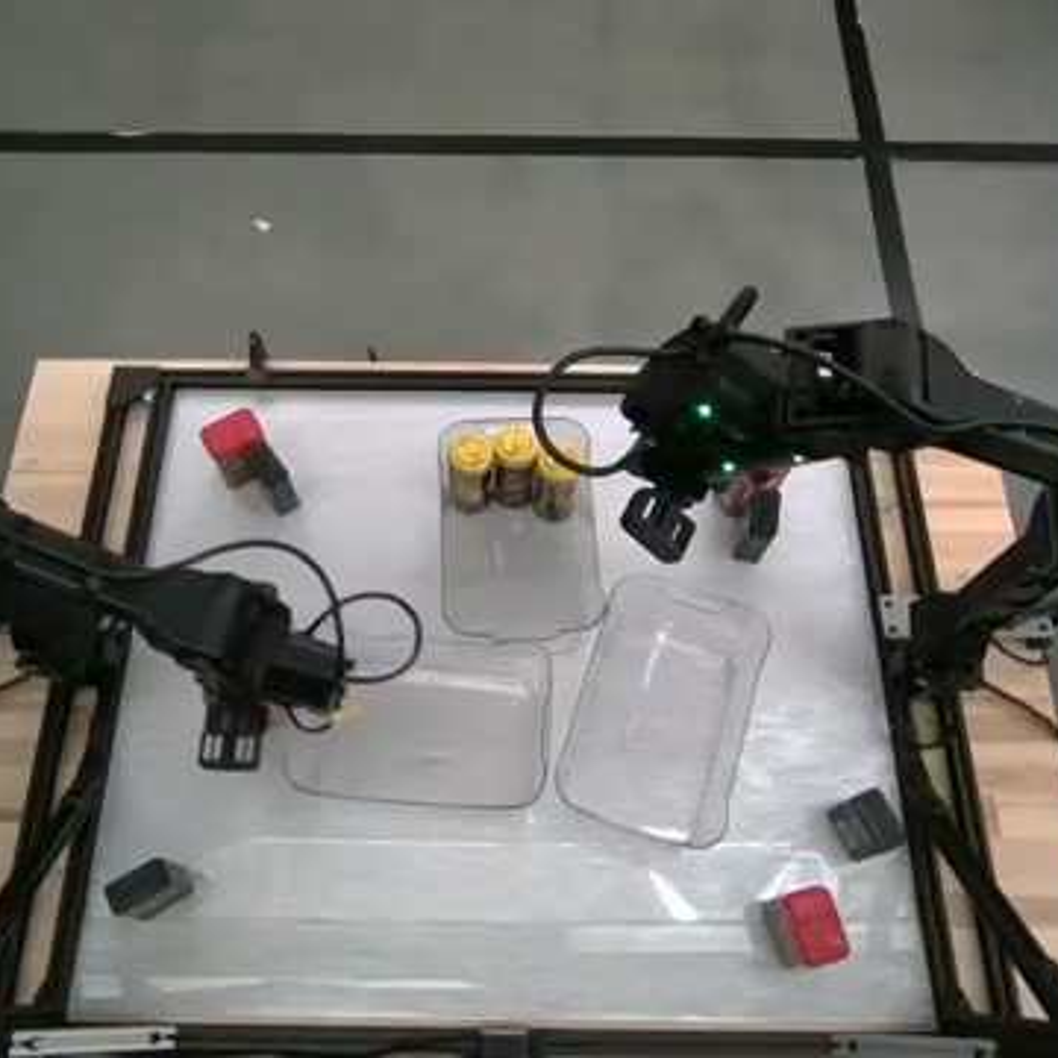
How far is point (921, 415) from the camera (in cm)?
55.4
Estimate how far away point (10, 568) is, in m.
0.67
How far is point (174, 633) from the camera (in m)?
0.70
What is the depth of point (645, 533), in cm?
67.4
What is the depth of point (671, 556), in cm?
68.5
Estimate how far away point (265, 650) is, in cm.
76.2
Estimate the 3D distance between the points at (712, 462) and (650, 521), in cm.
6.2
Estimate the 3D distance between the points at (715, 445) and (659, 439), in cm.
4.1
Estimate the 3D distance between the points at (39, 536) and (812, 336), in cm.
55.4
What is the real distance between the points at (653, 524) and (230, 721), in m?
0.45
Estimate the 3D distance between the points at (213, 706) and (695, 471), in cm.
51.0
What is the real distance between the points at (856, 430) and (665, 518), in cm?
15.9
